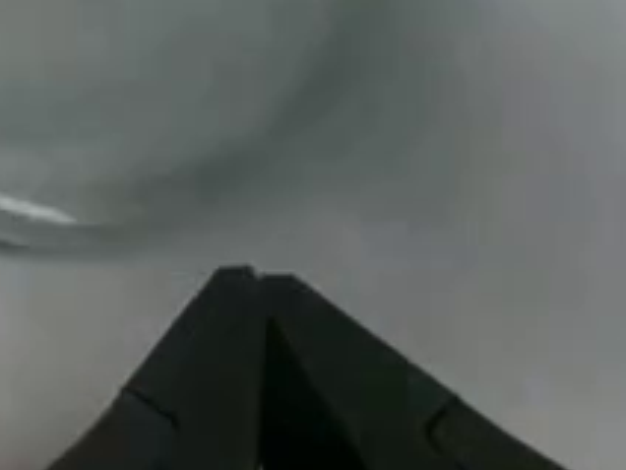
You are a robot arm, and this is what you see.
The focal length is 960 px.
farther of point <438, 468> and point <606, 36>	Point <606, 36>.
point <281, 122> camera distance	124mm.
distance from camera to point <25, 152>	129mm.
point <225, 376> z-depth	77mm.
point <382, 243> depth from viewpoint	127mm.
